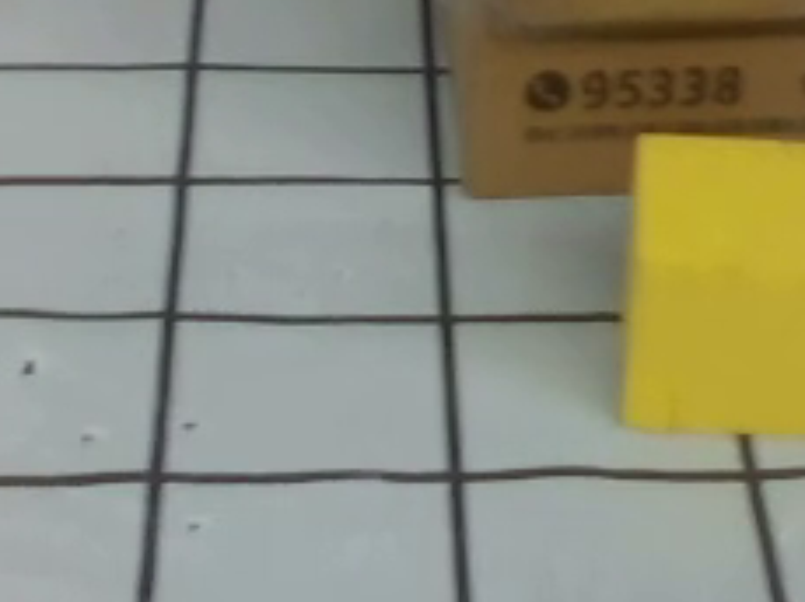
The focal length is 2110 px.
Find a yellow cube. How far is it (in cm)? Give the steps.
Position in the image: (740, 278)
Edges: (737, 436), (751, 139)
Size in the image = sqrt((751 - 737)^2 + (436 - 139)^2) = 297 px
Actual size: about 5.0 cm
Distance from the camera = focal length * actual size / size in the image = 2110 * 5.0 / 297 = 35.5 cm
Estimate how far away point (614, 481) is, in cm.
34.7
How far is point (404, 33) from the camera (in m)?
0.45
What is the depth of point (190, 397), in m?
0.36
